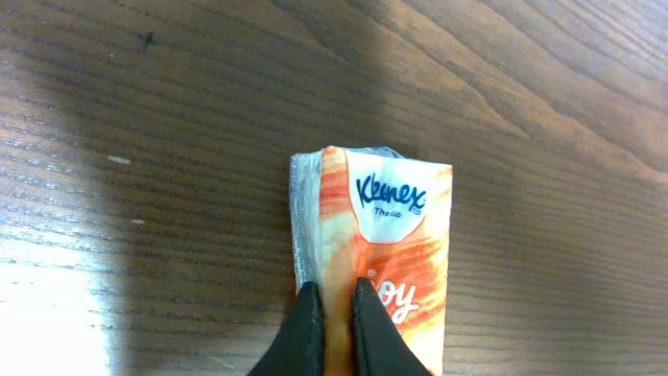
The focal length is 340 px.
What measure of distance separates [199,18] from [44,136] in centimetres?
5.4

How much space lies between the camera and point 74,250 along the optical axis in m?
0.089

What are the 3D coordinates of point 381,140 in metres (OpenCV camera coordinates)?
(0.019, -0.017, 0.128)

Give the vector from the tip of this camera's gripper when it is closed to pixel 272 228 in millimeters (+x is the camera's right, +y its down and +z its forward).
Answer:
(-19, -21, 16)

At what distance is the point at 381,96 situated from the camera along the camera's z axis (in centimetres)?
12.8

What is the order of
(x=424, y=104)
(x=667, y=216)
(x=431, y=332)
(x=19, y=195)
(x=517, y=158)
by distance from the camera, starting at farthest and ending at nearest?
1. (x=667, y=216)
2. (x=517, y=158)
3. (x=424, y=104)
4. (x=431, y=332)
5. (x=19, y=195)

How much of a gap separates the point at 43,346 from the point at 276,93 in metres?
0.094

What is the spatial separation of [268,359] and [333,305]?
0.079 feet

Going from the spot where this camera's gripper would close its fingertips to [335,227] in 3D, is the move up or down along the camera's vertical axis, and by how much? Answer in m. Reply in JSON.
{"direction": "up", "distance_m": 0.024}

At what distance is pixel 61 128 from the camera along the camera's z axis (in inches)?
3.46

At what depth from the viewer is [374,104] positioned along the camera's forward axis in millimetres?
127

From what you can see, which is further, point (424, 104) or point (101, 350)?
point (424, 104)

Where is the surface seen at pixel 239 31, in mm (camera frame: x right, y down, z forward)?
(-29, -49, 108)

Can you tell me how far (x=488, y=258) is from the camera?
14.9cm

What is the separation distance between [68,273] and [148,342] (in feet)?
0.093

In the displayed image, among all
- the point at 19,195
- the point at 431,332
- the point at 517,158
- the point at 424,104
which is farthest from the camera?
the point at 517,158

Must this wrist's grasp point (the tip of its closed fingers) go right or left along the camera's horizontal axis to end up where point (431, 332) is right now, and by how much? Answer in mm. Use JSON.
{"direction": "right", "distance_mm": 34}

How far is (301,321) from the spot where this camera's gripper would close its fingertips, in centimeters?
2.4

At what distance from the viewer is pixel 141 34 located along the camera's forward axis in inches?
3.78

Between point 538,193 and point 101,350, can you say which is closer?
point 101,350

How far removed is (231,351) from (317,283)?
41mm

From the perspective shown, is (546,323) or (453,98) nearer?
(453,98)

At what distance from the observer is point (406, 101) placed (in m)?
0.133

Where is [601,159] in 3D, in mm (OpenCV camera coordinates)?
(150, -15, 185)

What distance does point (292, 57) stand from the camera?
11.4 cm

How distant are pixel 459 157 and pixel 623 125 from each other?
0.423 ft

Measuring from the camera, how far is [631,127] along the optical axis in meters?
0.199
